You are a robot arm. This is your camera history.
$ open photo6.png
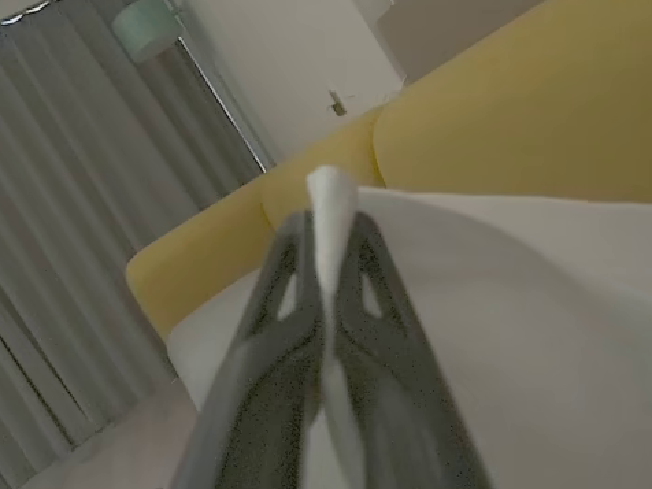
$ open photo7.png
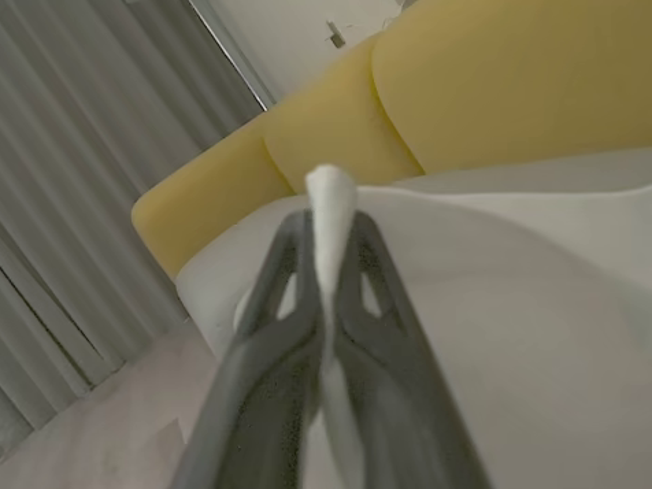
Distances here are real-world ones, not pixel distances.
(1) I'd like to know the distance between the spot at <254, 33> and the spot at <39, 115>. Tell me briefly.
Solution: ~3.9 feet
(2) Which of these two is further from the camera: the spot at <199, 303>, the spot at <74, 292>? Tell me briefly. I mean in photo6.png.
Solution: The spot at <74, 292> is the farther one.
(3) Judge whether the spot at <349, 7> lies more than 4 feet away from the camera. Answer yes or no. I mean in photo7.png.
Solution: Yes.
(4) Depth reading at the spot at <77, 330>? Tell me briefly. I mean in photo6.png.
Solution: It's 11.0 feet away.
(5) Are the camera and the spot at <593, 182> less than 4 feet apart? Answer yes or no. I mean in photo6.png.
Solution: Yes.
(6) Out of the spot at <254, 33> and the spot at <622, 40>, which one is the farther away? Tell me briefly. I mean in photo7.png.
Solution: The more distant is the spot at <254, 33>.
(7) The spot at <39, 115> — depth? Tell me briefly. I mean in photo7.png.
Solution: Its depth is about 10.7 feet.
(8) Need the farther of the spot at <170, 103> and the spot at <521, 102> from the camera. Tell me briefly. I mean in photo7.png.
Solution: The spot at <170, 103>, I'd say.
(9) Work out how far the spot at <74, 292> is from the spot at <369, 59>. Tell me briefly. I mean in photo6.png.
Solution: Straight line: 6.9 feet.
